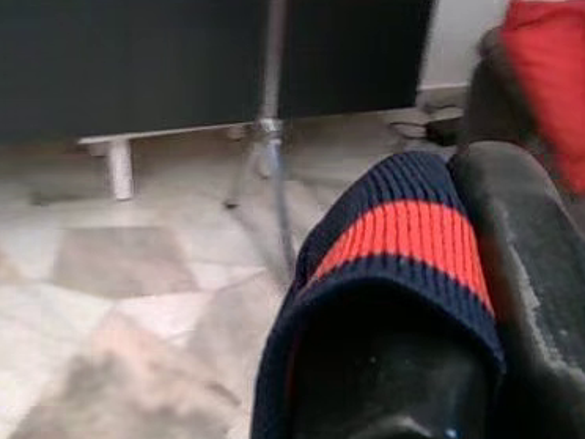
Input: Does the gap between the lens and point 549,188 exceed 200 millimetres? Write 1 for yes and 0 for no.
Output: 0
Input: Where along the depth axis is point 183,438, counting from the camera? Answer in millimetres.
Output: Roughly 1006 millimetres from the viewpoint.
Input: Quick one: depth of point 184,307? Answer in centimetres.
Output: Close to 126.3 centimetres.
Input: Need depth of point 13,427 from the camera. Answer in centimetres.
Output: I'd say 100.5 centimetres.
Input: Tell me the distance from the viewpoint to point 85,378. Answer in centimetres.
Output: Roughly 109.3 centimetres.
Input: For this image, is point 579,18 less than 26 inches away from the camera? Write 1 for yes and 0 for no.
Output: 0
